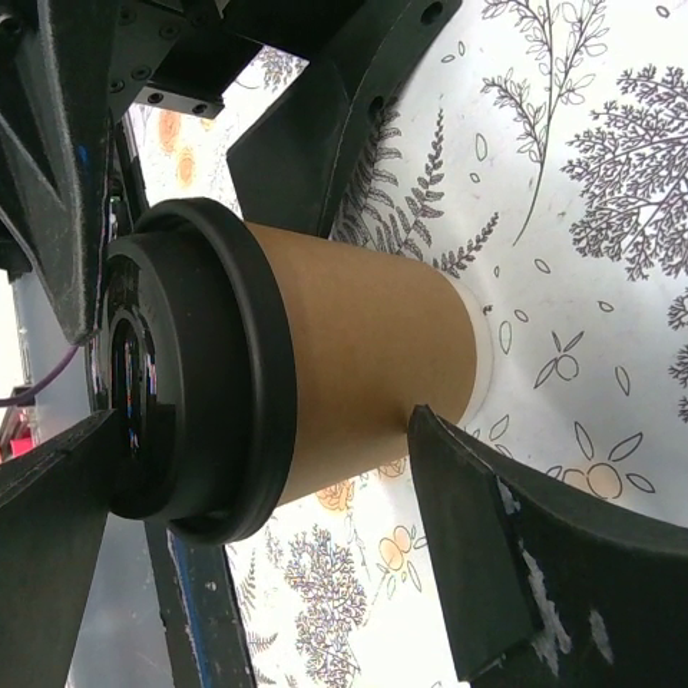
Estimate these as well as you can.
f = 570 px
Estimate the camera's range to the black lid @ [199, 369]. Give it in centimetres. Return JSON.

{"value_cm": 11.7}

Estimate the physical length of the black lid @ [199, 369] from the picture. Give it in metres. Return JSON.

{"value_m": 0.082}

